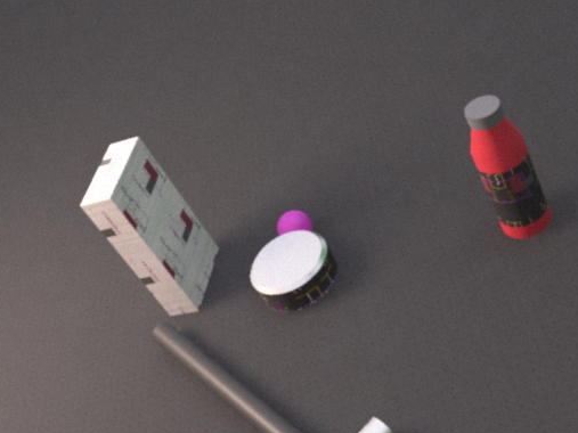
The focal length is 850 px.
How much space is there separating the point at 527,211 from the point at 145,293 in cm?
44.6

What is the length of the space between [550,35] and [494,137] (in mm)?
331

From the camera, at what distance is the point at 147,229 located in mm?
857

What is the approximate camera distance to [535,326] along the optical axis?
0.709m

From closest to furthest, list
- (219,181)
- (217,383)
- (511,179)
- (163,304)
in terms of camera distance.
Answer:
(511,179) → (217,383) → (163,304) → (219,181)

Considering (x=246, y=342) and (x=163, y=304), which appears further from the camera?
(x=163, y=304)

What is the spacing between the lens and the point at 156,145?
4.007 ft

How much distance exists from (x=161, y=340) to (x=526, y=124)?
0.440m

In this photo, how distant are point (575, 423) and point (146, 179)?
1.543 ft

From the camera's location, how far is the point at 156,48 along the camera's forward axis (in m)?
1.471

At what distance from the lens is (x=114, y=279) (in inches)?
40.44

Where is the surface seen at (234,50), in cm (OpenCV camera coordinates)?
(-8.6, -25.9, 132.8)

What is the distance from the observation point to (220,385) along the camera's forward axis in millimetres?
785

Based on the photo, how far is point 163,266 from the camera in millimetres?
870

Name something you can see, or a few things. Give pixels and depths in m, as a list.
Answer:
- box (151, 226): 0.863 m
- bottle (506, 169): 0.731 m
- can (293, 270): 0.838 m
- ball (294, 222): 0.895 m

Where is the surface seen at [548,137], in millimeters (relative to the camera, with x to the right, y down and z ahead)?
(262, -80, 866)

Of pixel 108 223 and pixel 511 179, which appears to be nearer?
pixel 511 179

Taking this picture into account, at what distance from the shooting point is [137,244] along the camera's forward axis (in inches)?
33.56
